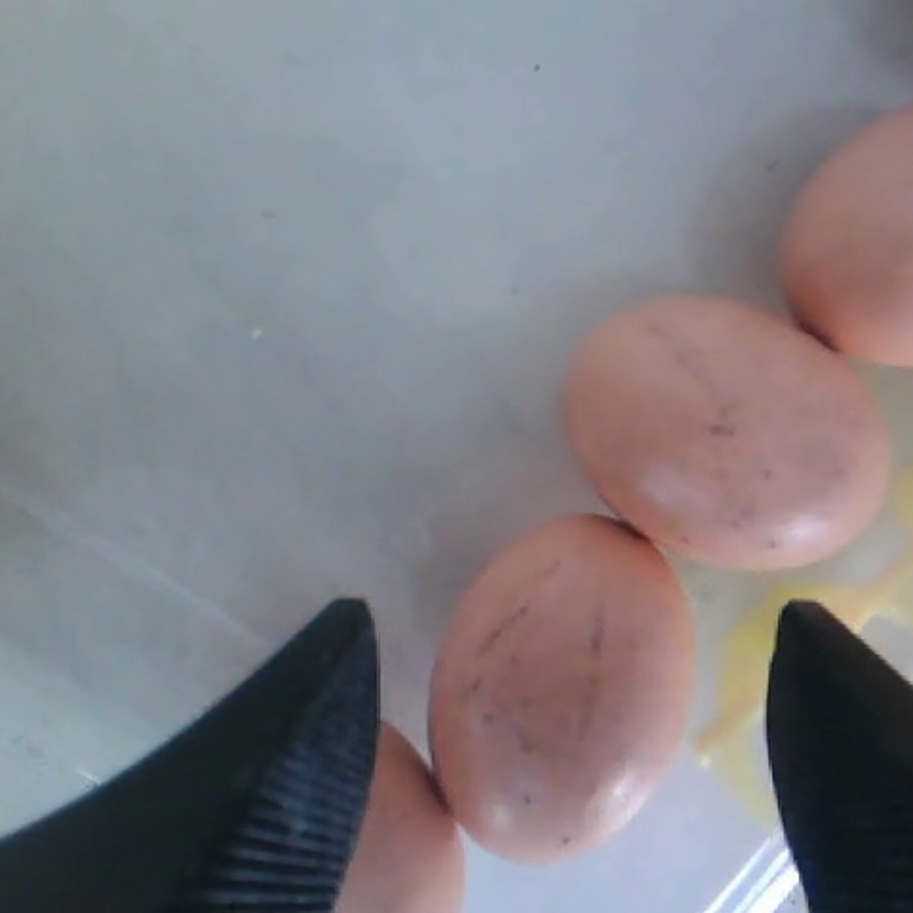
> How far ahead of your fingertips is the brown egg near (x=563, y=666), counting only the way the gripper faces? (in millimeters) Just the number.
17
> What's the left-right separation from the fingertips to the brown egg near (x=563, y=666)? (in millimeters) Just the number. Positive means right.
-2
